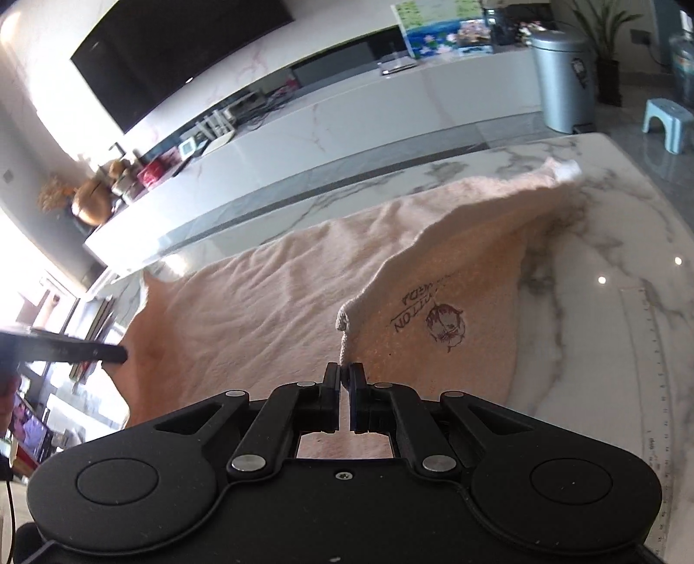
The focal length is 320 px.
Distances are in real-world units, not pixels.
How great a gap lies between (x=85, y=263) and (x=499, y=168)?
9.658 ft

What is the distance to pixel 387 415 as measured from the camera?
0.09 meters

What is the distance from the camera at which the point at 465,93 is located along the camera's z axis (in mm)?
1079

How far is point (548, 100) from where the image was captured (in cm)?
88.2

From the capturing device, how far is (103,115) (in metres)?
1.37

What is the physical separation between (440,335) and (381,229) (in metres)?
0.19

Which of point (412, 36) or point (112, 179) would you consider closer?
point (412, 36)

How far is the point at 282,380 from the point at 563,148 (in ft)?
1.38

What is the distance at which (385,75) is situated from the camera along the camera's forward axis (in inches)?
43.99

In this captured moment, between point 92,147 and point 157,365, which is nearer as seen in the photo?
point 157,365

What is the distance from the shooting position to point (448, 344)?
6.94 inches

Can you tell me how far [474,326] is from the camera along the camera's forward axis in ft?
0.61

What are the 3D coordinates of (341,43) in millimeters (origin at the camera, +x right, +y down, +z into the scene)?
(-19, -1135, 1161)

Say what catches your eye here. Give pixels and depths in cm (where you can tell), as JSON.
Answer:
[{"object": "white marble TV bench", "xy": [347, 109], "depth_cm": 120.1}, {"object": "printed logo", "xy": [434, 319]}, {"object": "ruler strip", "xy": [655, 391]}]

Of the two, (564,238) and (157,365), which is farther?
(157,365)

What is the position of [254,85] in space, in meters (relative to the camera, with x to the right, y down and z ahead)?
(-0.452, -1.032, 1.336)

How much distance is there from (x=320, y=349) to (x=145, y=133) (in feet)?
6.53

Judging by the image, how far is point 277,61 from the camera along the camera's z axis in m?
1.23
